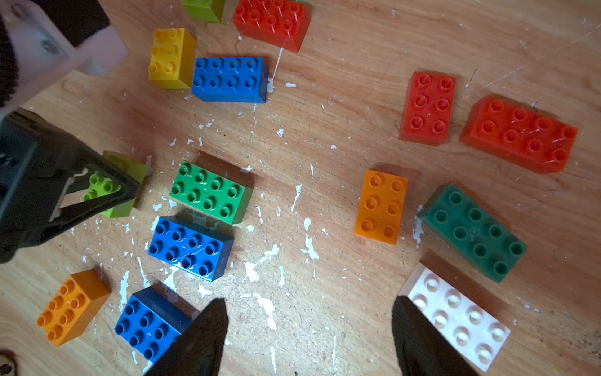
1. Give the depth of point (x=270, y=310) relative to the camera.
8.4 inches
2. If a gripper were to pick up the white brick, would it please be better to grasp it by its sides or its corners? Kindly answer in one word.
Sides
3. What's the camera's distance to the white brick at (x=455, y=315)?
6.6 inches
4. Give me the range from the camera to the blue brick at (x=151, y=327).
8.4 inches
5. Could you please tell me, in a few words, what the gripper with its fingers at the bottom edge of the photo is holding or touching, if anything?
Nothing at all
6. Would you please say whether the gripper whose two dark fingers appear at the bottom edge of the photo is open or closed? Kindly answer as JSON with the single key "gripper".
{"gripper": "open"}
